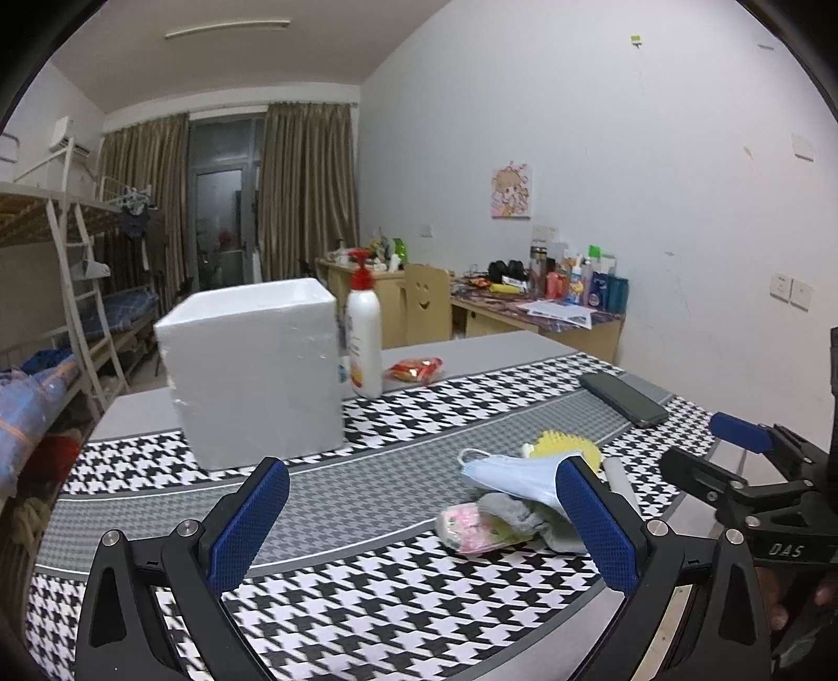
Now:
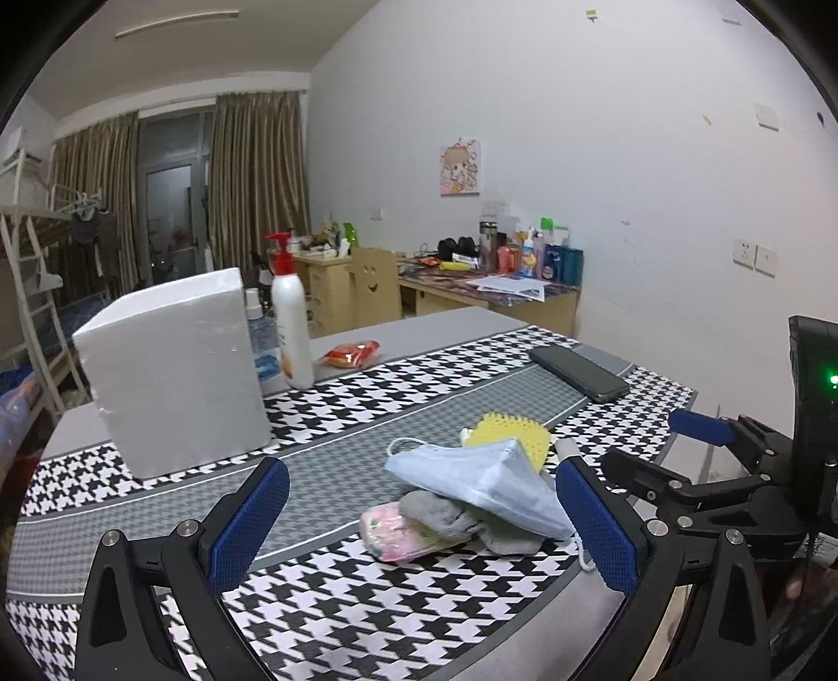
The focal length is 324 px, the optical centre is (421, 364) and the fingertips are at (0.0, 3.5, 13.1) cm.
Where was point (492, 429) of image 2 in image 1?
[552, 445]
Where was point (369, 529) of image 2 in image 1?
[448, 525]
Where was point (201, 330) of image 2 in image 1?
[291, 336]
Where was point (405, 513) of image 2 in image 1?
[484, 511]
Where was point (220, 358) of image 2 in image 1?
[305, 364]
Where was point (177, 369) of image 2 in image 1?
[263, 370]
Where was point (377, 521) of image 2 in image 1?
[455, 518]
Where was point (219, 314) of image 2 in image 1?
[311, 323]
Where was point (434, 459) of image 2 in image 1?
[507, 467]
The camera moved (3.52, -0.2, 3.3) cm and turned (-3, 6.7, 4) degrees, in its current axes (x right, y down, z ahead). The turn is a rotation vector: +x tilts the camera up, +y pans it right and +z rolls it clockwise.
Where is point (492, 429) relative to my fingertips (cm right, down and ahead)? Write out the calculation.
Match in image 1: (552, 445)
Lens distortion: too large to triangulate
Estimated depth ≈ 27.3 cm
Right of the camera ≈ 6.2 cm
Down from the camera ≈ 5.6 cm
From the fingertips = (right, down, depth) − fingertips = (6.2, 5.6, 27.3) − (0.0, 3.5, 13.1) = (6.2, 2.1, 14.2) cm
If I closed now, would that point be between the fingertips? no
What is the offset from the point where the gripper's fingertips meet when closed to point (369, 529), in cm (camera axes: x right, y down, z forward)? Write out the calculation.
Match in image 1: (448, 525)
Lens distortion: too large to triangulate
Estimated depth ≈ 18.9 cm
Right of the camera ≈ -3.4 cm
Down from the camera ≈ 10.7 cm
From the fingertips = (right, down, depth) − fingertips = (-3.4, 10.7, 18.9) − (0.0, 3.5, 13.1) = (-3.4, 7.2, 5.8) cm
If I closed now, would that point be between the fingertips? no
